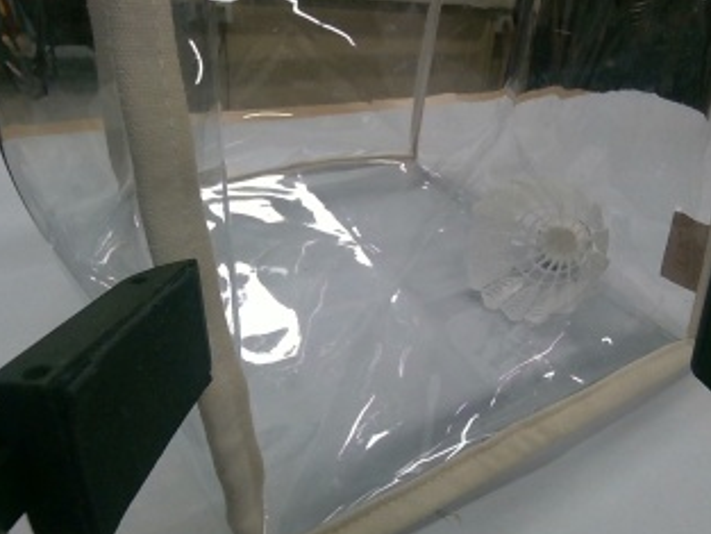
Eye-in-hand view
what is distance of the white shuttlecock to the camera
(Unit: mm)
274 mm.
